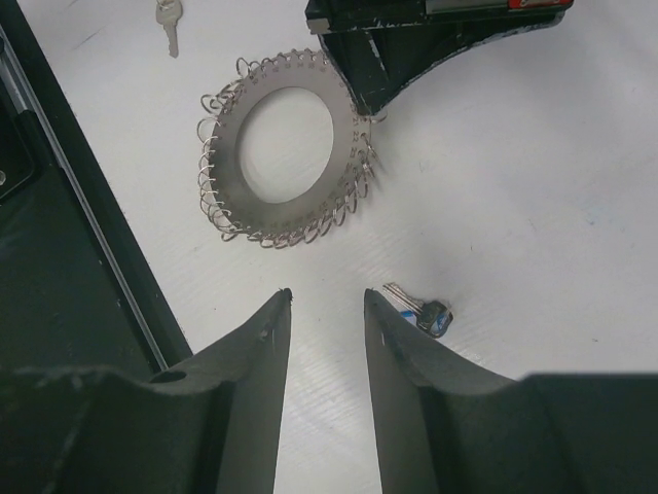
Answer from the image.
Distance, the spot at (363, 288) to the spot at (263, 413)? (Unit: millimetres) 207
Need depth of the spot at (92, 209) from the camera. (Unit: millimetres) 347
Which object has the greater depth, the spot at (181, 288) or the spot at (263, 413)? spot at (181, 288)
Depth of the spot at (363, 288) from the viewer? (Unit: millimetres) 295
Please compute the straight-line distance between the spot at (577, 362) and the spot at (342, 232). (Unit: millimetres) 182
Find the depth of the spot at (342, 232). (Unit: millimetres) 300
How far is the spot at (577, 362) from where the picture was taken? (Unit: millimetres) 263
